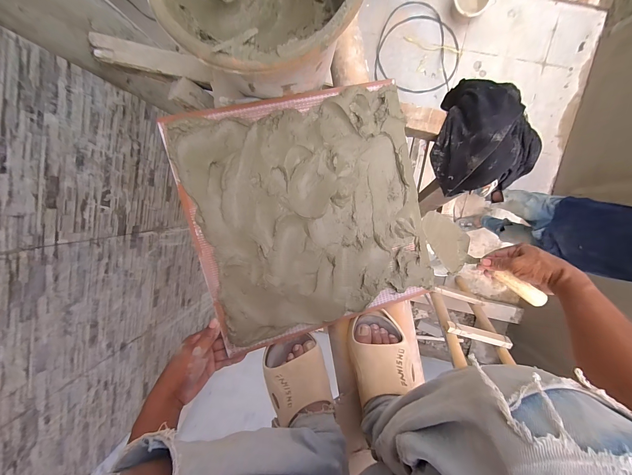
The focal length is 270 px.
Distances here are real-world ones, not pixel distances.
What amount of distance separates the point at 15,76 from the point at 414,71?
210.5 centimetres

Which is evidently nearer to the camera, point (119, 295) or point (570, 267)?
point (570, 267)

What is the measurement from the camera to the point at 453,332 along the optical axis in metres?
1.458

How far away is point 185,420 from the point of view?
1.102m

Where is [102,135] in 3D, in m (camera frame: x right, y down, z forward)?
(-0.536, -0.256, 0.669)

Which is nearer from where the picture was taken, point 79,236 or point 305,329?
point 305,329

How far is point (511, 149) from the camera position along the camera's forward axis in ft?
1.753

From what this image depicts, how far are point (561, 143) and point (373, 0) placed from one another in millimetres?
1655

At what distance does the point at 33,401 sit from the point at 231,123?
81.1cm

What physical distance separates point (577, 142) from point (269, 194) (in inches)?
93.92

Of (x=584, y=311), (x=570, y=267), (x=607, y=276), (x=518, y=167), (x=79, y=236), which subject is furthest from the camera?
(x=607, y=276)

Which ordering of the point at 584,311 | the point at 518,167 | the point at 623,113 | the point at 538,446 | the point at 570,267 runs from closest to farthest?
the point at 538,446
the point at 584,311
the point at 570,267
the point at 518,167
the point at 623,113

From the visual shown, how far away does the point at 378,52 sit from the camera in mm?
1916

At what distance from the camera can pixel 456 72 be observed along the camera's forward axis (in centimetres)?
188.4

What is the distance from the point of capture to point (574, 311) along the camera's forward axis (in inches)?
14.35

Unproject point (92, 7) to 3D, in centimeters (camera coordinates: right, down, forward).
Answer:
(-50.0, -51.3, 59.6)

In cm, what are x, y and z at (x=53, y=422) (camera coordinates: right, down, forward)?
(-68.6, 48.1, 69.5)

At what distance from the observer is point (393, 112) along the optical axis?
0.459 metres

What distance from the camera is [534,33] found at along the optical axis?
181.1cm

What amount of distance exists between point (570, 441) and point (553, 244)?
1386mm

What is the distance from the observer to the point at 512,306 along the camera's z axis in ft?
6.424

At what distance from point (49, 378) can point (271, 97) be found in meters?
0.853

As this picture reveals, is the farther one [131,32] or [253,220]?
[131,32]
